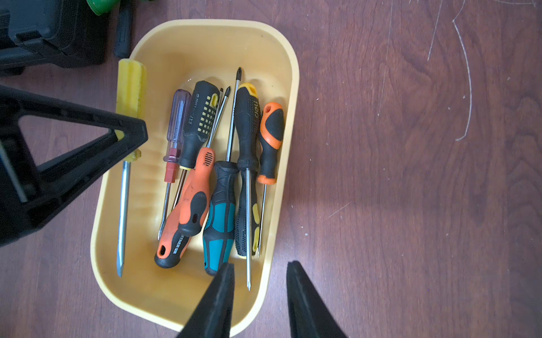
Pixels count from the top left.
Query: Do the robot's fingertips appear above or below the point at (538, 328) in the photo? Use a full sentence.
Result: The robot's fingertips appear above the point at (538, 328) in the photo.
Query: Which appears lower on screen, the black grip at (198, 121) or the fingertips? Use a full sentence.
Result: The fingertips are lower in the picture.
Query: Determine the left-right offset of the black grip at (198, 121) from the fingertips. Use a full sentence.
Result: Centering the tool tip on the black grip at (198, 121) calls for a sideways translation of 0.07 m to the left.
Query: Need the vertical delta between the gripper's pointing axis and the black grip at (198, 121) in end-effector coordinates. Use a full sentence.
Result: Relative to where the jaws point in the wrist view, the black grip at (198, 121) is 0.04 m up.
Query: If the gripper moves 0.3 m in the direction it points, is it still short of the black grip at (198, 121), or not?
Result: no
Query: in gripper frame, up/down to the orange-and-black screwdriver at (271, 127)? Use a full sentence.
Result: In the end effector's frame, the orange-and-black screwdriver at (271, 127)'s up/down displacement from the approach line is 0.04 m up.
